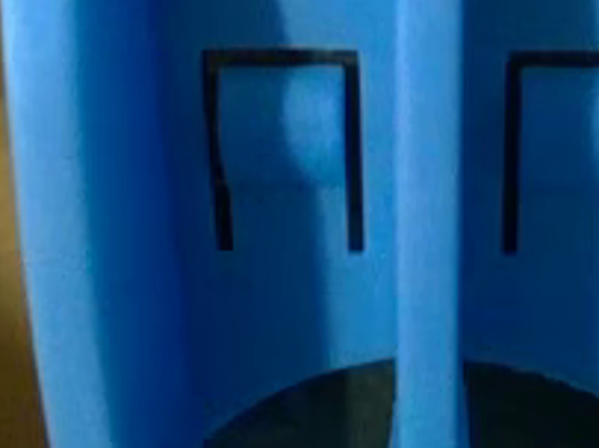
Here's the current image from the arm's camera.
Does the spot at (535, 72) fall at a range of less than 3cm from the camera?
no
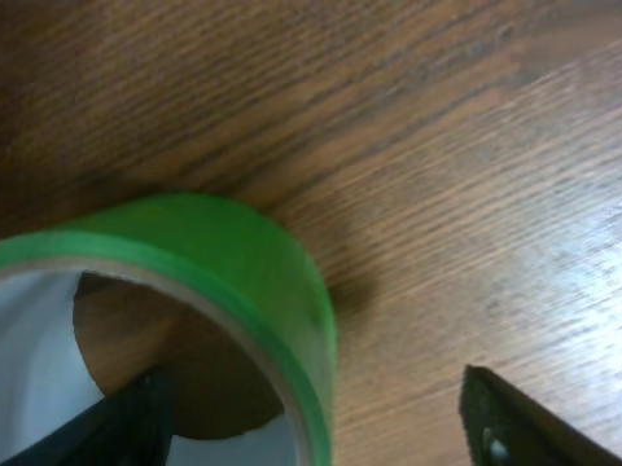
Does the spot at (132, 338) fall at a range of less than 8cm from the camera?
no
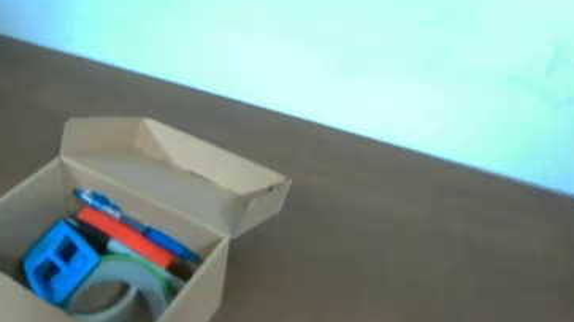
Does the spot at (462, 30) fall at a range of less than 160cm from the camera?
yes
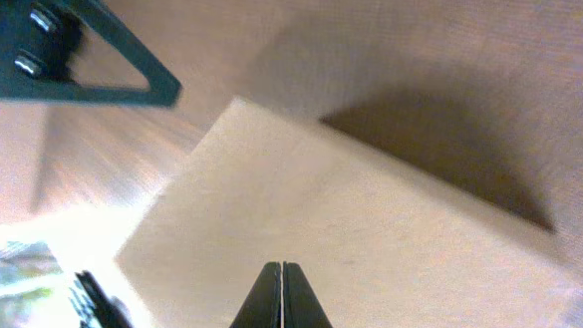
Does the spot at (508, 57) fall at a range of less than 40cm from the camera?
yes
